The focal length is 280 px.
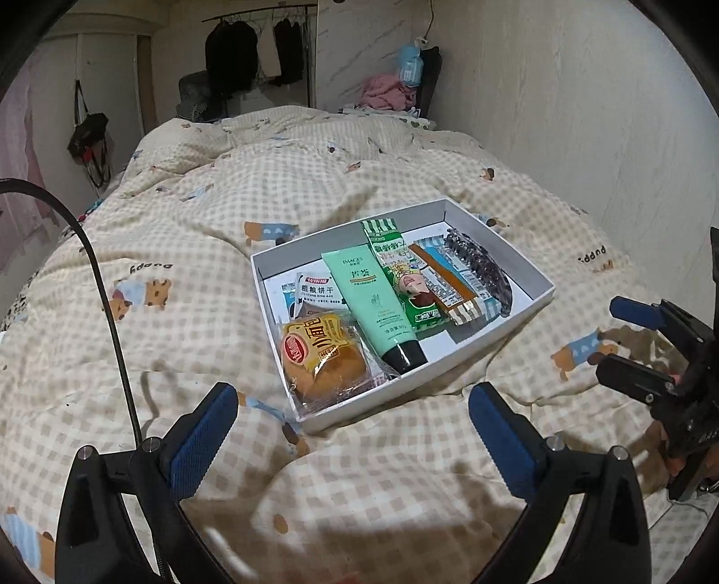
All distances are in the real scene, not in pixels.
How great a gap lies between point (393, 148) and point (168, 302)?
0.737 meters

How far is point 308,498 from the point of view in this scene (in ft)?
0.404

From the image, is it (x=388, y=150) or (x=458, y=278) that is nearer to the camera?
(x=458, y=278)

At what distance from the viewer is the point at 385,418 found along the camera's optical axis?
7.52 inches

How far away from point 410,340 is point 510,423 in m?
0.137

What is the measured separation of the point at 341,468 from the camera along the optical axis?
0.150m

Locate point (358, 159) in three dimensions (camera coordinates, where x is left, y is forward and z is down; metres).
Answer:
(-0.016, 0.596, -0.355)

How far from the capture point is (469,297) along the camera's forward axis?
23.5 cm

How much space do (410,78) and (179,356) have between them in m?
1.626

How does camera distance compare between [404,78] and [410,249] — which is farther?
[404,78]

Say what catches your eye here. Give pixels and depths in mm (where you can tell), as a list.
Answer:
- green snack pack [400, 274]: 257 mm
- white biscuit packet [317, 290]: 254 mm
- shallow white box [457, 349]: 193 mm
- green tube [375, 303]: 235 mm
- wall [584, 112]
- black cable [104, 292]

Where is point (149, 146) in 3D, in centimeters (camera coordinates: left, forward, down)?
(59.0, 53.8, -46.8)

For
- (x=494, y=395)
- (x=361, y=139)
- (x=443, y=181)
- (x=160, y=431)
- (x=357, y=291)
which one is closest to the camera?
(x=494, y=395)

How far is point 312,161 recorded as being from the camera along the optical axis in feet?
1.359

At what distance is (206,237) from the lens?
293 millimetres

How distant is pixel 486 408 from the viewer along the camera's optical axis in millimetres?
90

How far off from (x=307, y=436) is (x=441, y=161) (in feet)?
1.622

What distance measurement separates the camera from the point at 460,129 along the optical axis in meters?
1.062
